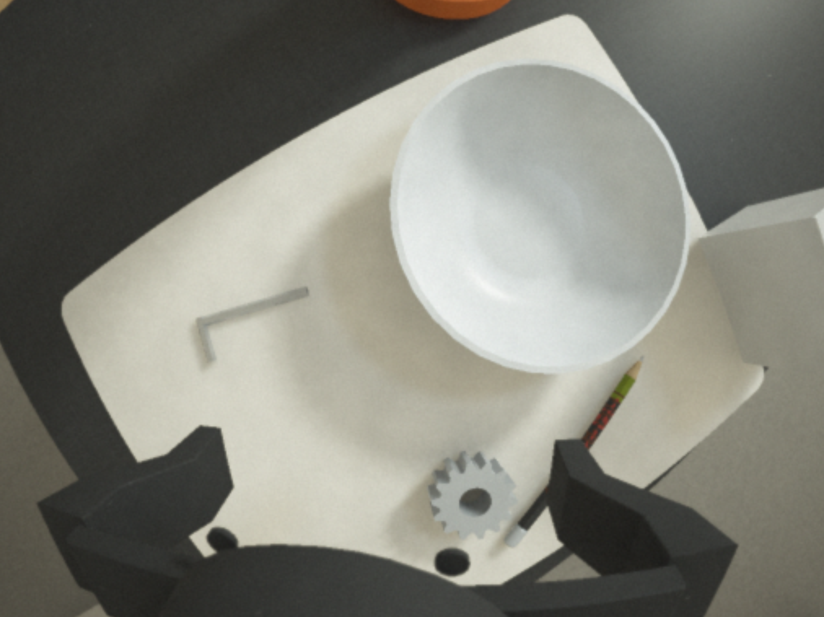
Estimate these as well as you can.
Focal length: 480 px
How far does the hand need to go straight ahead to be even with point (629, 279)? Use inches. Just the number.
4.7
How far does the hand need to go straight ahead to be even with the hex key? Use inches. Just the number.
4.1
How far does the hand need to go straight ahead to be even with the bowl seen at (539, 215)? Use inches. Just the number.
5.4
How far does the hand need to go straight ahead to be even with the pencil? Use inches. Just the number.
4.3
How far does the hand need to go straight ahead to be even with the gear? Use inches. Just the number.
3.5
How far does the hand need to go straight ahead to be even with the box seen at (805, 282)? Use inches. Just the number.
3.1
